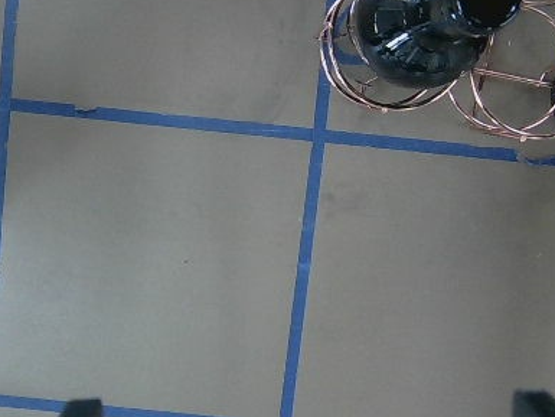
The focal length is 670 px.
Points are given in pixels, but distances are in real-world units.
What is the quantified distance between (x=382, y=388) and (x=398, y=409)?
2.1 centimetres

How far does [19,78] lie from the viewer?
19.79 inches

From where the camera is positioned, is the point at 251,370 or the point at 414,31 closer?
the point at 414,31

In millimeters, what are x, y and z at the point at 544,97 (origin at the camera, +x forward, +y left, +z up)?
(511, -202, 84)

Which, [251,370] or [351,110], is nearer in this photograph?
[351,110]

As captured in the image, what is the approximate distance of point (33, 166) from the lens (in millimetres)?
514

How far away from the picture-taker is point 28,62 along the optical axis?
0.501 meters

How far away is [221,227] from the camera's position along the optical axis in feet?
1.720

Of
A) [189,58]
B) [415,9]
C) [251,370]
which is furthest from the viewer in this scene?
[251,370]

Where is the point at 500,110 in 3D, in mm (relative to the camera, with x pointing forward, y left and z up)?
(514, -170, 75)

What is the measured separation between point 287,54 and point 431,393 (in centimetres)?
29.1

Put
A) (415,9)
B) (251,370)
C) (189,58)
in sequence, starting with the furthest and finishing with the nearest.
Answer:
(251,370) → (189,58) → (415,9)

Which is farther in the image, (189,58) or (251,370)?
(251,370)

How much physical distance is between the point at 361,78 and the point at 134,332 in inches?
10.48

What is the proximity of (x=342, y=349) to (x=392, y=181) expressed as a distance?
0.458 ft

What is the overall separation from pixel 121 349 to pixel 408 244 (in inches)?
9.52

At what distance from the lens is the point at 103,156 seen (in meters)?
0.514

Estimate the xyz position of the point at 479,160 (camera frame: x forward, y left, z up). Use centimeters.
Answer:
(51.9, -15.5, 3.7)

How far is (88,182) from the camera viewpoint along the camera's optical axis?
20.35 inches

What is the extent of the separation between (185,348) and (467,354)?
22.4 cm

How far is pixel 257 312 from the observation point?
0.536m

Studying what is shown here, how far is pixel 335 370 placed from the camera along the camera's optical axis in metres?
0.545

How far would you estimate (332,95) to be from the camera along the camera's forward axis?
0.509m
